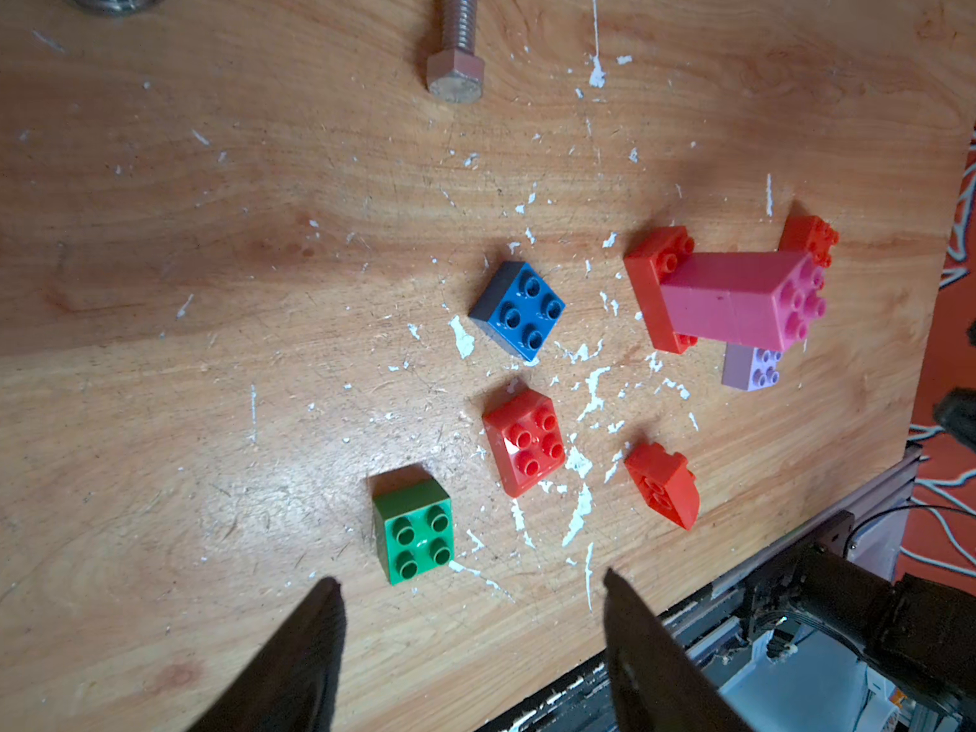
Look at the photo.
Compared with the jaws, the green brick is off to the left.
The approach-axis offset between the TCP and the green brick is 7 cm.
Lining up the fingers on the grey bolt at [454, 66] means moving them 0 cm left and 11 cm up.
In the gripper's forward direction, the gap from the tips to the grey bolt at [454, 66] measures 12 cm.
